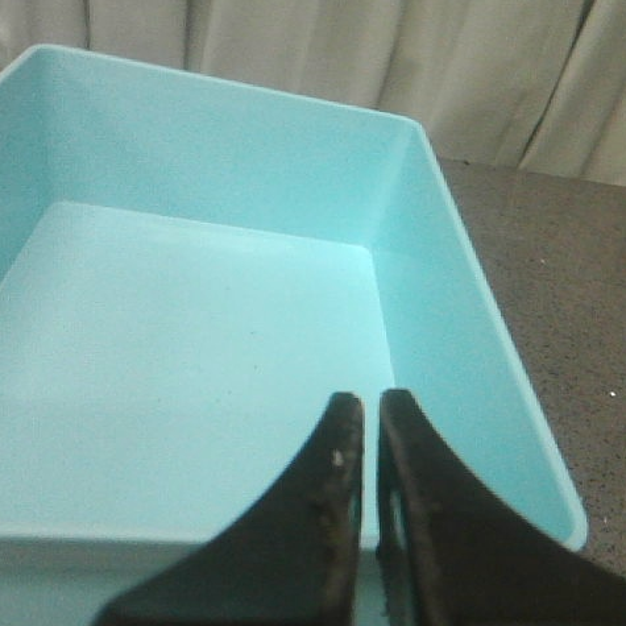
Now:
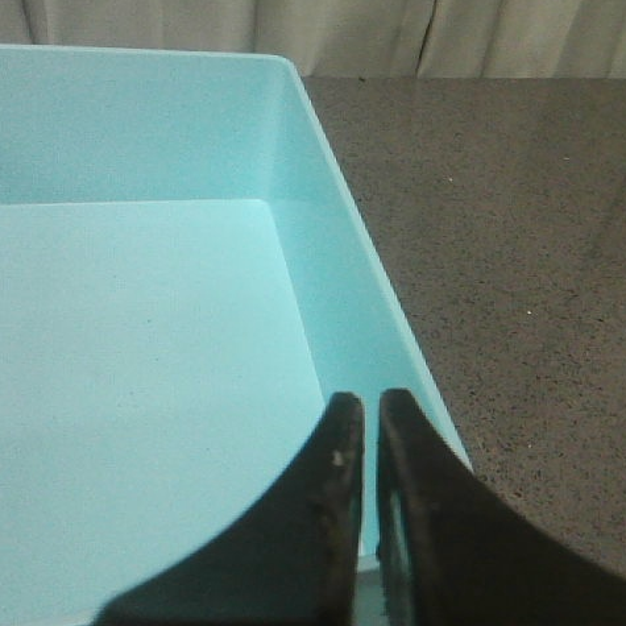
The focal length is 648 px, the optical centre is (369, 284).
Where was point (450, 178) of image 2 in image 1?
[542, 260]
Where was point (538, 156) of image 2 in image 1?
out of view
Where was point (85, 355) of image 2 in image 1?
[193, 350]
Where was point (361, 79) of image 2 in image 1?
[465, 163]
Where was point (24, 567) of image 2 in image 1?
[114, 523]
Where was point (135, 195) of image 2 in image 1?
[254, 225]
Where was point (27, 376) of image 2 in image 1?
[140, 358]
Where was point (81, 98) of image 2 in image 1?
[230, 130]
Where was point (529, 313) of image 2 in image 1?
[612, 394]
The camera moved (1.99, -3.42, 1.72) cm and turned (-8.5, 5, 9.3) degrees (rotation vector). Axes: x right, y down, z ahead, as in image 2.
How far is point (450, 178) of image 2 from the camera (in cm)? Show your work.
Same point in image 1: (542, 260)
Lens distortion: small
Without the rotation = (542, 260) rotated by (8.5, -5, -9.3) degrees = (472, 141)
Disparity in y = 141 − 178 = -37 px
Pixels from centre = 141 − 284 = -143 px
Depth = (focal length × move down − pixels from centre × move ahead) / disparity = (648 × (-3.42) − (-143) × 1.72) / (-37) = (-2216.16 − (-245.96)) / (-37) = -1970.2 / (-37) = 53.2 cm
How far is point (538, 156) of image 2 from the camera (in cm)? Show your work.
Same point in image 1: out of view, so can't triangulate
Depth by eye ≈ 58.4 cm
